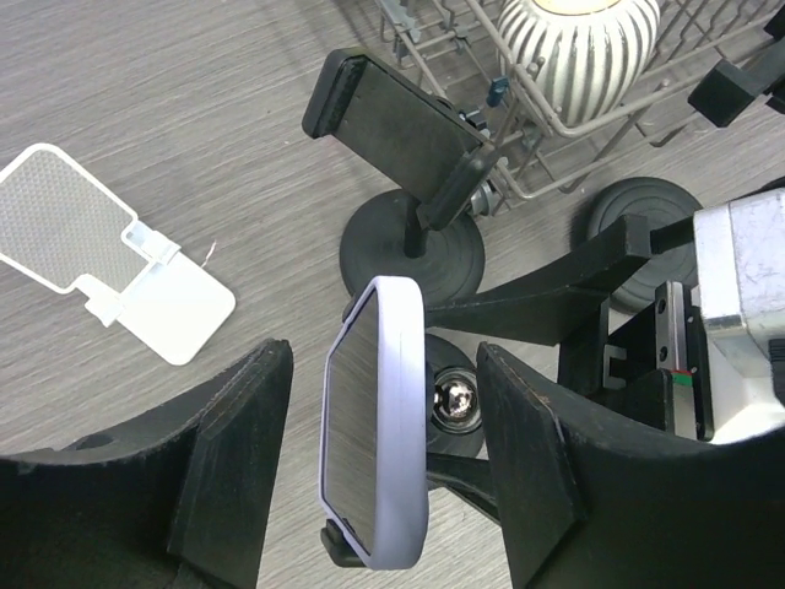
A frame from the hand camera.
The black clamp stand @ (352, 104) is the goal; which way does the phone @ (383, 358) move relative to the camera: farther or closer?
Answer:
farther
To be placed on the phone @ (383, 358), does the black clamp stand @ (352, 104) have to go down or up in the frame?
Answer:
down
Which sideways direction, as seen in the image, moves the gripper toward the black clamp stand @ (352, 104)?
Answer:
left
